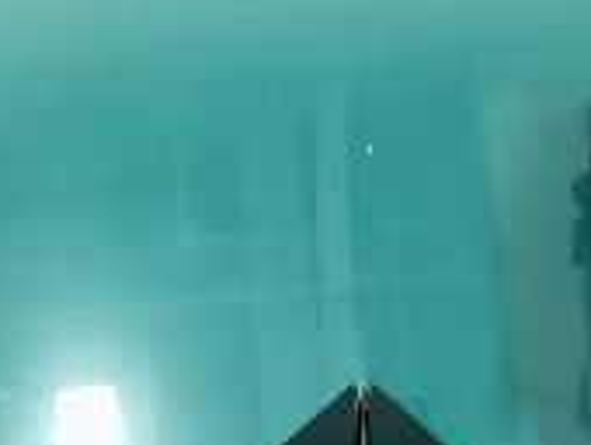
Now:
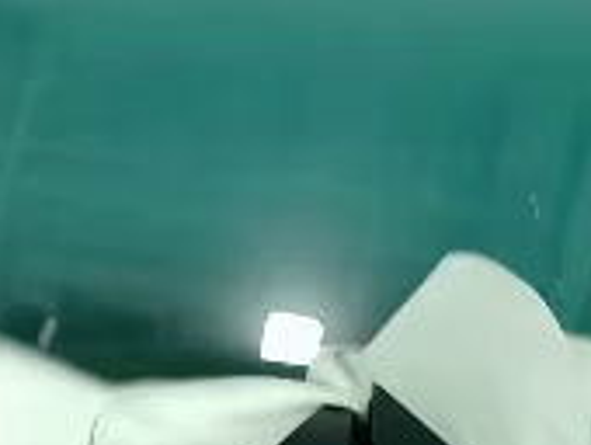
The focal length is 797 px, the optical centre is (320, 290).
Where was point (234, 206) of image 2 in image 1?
out of view
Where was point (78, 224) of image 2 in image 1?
out of view
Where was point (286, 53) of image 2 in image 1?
out of view
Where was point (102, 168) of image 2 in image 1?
out of view
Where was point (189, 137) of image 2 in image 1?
out of view
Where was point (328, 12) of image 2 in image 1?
out of view
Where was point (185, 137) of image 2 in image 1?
out of view
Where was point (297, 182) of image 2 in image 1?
out of view
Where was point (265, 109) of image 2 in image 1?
out of view
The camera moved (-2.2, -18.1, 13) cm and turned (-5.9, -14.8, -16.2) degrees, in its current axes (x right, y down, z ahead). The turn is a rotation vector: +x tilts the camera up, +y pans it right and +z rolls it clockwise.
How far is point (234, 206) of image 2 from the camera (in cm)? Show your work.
In image 1: out of view, so can't triangulate
Depth by eye ≈ 39.3 cm
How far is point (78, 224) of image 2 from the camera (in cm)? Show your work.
In image 1: out of view, so can't triangulate
Depth by eye ≈ 40.0 cm
